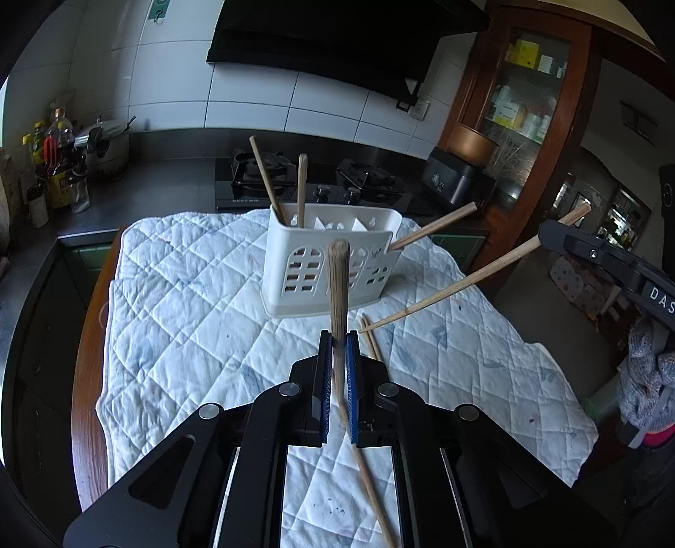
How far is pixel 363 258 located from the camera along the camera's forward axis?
13.32 inches

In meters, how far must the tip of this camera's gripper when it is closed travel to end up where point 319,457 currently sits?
0.180

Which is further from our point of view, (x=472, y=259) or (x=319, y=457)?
(x=472, y=259)

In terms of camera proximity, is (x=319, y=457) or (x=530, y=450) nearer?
(x=319, y=457)

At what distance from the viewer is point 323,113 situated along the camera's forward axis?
0.947 metres

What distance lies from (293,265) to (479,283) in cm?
115.1

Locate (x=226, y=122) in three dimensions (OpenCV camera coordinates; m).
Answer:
(-0.438, -0.577, 0.809)

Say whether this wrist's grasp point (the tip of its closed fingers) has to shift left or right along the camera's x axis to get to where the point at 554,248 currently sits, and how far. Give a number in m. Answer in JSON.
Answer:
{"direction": "right", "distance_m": 0.131}

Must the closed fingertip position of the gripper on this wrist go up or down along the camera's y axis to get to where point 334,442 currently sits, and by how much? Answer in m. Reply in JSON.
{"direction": "down", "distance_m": 0.146}

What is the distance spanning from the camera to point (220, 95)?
2.381 ft

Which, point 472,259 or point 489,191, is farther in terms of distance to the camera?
point 472,259

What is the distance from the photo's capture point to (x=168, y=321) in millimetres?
289

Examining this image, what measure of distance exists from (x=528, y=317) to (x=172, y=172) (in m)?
2.851

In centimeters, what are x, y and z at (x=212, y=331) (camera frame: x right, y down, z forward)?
(-16.6, 7.6, 30.2)

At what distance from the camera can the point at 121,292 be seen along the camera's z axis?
11.13 inches

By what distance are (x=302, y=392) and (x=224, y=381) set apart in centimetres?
22.7

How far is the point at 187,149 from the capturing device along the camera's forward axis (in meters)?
0.782

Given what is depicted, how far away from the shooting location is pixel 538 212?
35.88 inches

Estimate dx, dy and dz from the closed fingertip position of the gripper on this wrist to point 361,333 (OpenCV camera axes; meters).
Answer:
(0.030, 0.053, 0.235)

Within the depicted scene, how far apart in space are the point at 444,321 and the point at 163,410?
1.473ft

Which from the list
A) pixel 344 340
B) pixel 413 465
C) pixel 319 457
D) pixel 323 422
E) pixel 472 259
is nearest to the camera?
pixel 413 465

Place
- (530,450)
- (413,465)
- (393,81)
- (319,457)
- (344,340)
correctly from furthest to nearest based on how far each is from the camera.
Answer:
(393,81) → (530,450) → (319,457) → (344,340) → (413,465)

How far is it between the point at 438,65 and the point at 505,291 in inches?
85.10

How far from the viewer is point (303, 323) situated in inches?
14.00

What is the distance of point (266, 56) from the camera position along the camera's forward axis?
642 millimetres

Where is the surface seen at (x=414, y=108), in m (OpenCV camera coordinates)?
(0.364, -0.811, 1.065)

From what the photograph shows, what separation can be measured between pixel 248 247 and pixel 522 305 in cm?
267.7
